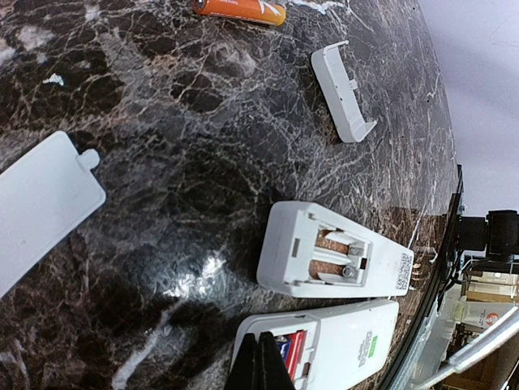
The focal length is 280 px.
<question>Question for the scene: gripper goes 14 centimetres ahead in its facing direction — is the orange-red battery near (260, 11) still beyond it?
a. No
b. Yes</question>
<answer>a</answer>
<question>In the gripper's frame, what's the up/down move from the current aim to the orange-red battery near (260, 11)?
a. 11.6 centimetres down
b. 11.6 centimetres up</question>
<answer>b</answer>
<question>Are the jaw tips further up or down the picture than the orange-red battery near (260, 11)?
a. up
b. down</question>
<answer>b</answer>
